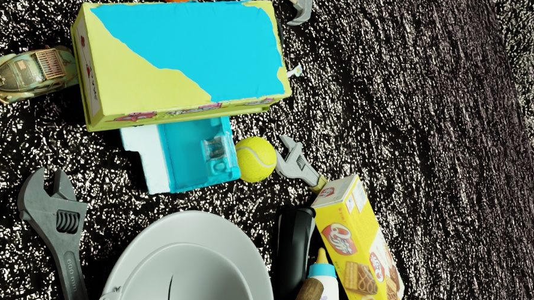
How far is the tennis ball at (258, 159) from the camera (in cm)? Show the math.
Endpoints: (255, 136), (255, 182)
Real size ≈ 6.6 cm
Size in the image = 182 - 136 = 46 px
Focal length ≈ 550 px
Distance = focal length * real size / size in the image = 550 * 6.6 / 46 = 78.9 cm
